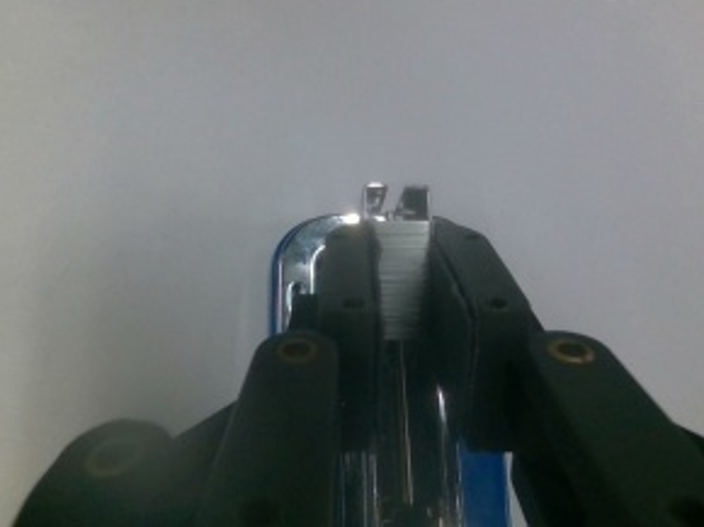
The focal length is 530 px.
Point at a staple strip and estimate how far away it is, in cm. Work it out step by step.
Pixel: (404, 275)
Opposite edges: (401, 222), (401, 338)
Size in pixels = 338 - 222 = 116 px
Physical size ~ 2.1 cm
Depth = focal length * physical size / size in pixels = 530 * 2.1 / 116 = 9.6 cm
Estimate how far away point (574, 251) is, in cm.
15.7
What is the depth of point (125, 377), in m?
0.13
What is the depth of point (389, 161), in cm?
16.4
